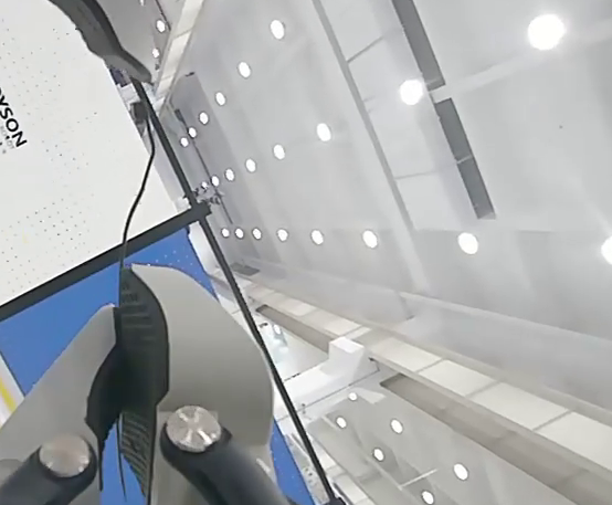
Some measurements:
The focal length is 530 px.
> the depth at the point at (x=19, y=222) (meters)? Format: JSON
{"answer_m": 1.395}
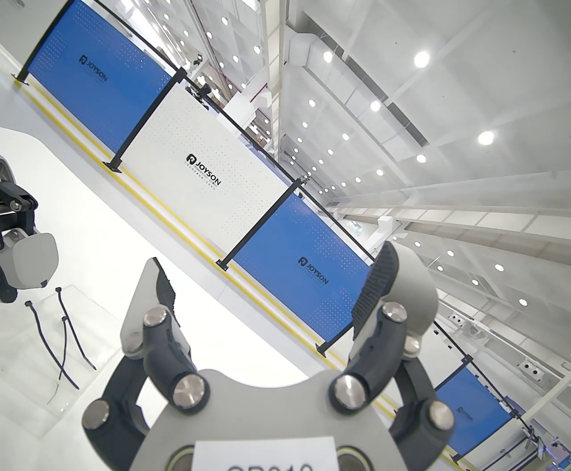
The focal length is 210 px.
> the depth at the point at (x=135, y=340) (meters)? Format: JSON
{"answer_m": 0.080}
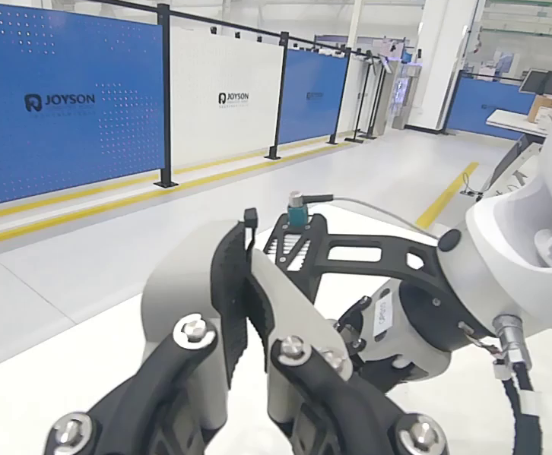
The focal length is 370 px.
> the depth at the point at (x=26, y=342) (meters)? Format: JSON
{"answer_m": 1.113}
